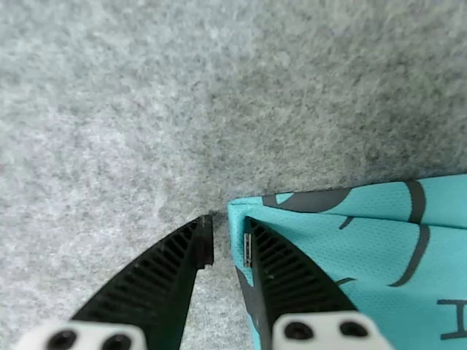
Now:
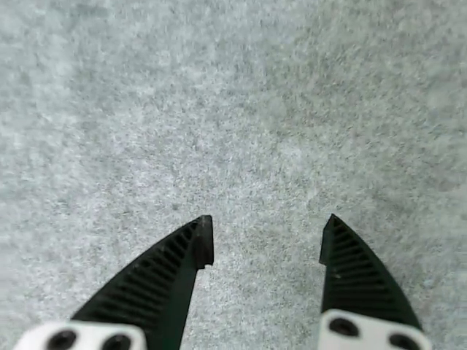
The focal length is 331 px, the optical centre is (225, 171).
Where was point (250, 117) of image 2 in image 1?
[14, 90]
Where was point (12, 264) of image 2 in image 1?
out of view
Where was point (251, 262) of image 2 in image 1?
hidden
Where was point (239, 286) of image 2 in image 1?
hidden
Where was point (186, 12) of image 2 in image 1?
out of view
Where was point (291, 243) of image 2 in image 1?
hidden
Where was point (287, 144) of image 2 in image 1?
[95, 126]
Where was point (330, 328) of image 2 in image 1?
on the gripper
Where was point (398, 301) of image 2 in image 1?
on the gripper
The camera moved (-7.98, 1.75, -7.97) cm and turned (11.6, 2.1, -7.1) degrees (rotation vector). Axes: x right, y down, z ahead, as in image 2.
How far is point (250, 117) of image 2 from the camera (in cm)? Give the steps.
Match in image 1: (14, 90)
Lens distortion: small
With the camera's turn undone = (14, 90) rotated by (-11.6, -2.1, 7.1) degrees = (12, 132)
Parallax in x = 12 - 250 = -238 px
Pixels from centre = 12 - 225 = -213 px
Depth = (focal length × move right - pixels from centre × move ahead) / parallax = (331 × (-7.98) - (-213) × (-7.97)) / (-238) = (-2641.38 - 1697.61) / (-238) = -4338.99 / (-238) = 18.2 cm
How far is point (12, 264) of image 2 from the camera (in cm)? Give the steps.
Match in image 1: out of view, so can't triangulate
Depth by eye ≈ 21.3 cm
